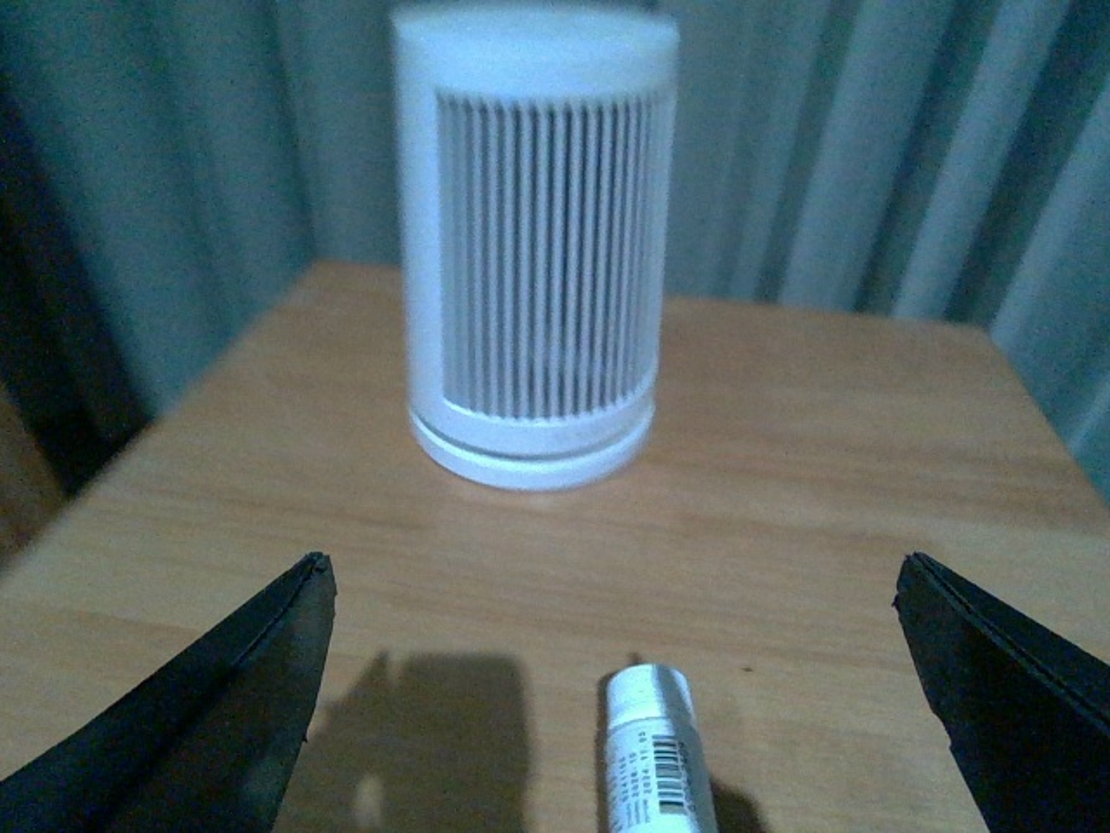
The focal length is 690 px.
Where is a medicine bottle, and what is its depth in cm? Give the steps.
Pixel: (651, 754)
Edge pixels: (603, 752), (701, 746)
Size in pixels = sqrt((701 - 603)^2 + (752 - 746)^2) = 98 px
Actual size: about 2.9 cm
Distance = focal length * actual size / size in pixels = 690 * 2.9 / 98 = 20.4 cm
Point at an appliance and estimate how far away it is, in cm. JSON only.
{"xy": [531, 259], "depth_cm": 25.9}
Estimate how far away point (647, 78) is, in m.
0.239
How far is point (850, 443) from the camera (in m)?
0.351
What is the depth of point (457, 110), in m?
0.234
